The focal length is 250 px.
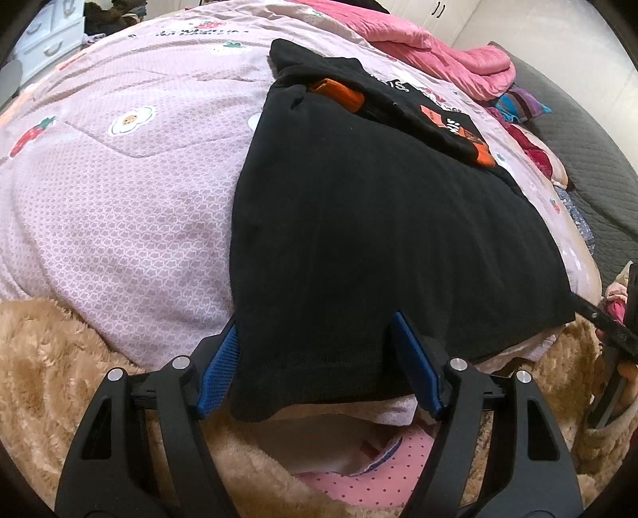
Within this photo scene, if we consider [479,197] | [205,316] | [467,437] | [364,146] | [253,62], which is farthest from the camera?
[253,62]

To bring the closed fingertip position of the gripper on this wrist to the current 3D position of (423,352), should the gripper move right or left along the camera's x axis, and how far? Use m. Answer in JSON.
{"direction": "right", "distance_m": 0.039}

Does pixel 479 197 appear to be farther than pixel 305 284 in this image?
Yes

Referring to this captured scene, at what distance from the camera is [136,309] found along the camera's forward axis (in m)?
0.083

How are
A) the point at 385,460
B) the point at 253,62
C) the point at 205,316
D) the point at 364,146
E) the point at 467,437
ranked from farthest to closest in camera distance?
the point at 385,460
the point at 253,62
the point at 364,146
the point at 205,316
the point at 467,437

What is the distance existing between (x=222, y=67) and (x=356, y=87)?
0.500ft

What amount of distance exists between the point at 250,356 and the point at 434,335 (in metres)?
0.097

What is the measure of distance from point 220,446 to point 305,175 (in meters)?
0.147

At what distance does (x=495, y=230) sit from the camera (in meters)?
0.191

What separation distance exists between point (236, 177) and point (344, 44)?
60.8 cm

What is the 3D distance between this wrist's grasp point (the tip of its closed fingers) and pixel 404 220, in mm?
75

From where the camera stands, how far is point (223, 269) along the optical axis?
0.103m

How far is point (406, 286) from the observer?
123 mm

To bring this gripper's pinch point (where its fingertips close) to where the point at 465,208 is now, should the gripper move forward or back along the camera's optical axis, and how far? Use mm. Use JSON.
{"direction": "forward", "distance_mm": 50}

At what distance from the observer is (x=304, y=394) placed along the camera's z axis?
9.5 cm

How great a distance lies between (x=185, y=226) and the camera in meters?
0.102

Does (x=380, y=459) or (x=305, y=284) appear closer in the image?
(x=305, y=284)

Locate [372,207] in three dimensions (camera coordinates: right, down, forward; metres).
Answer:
(0.030, -0.026, 0.132)

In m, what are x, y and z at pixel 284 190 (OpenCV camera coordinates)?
(-0.016, -0.031, 0.116)

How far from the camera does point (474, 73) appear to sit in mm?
966

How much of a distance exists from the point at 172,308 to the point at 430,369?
10.3 centimetres

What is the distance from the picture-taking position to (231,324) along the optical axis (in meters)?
0.093

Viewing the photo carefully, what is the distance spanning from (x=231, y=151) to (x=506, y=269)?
234 mm

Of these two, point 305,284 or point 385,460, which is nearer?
point 305,284

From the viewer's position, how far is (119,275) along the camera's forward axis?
0.272ft

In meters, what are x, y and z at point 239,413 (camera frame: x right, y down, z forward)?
(-0.033, 0.067, 0.083)

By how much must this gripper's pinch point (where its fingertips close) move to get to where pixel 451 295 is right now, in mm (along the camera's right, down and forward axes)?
(83, -9, 5)
